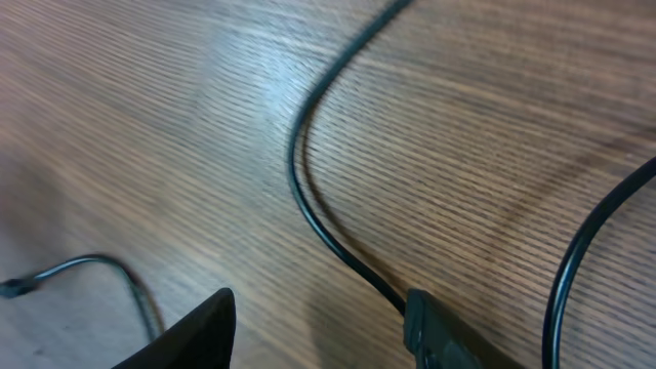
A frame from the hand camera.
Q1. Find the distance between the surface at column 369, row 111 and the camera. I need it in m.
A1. 0.115 meters

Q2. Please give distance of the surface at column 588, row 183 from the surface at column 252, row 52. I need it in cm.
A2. 12.2 centimeters

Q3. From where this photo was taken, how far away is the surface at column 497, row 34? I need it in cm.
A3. 10.2 centimeters

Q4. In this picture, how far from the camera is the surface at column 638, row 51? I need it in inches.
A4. 3.5 inches

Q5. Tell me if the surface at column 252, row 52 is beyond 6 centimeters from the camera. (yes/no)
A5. yes

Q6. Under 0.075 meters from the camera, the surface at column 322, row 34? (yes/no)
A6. no

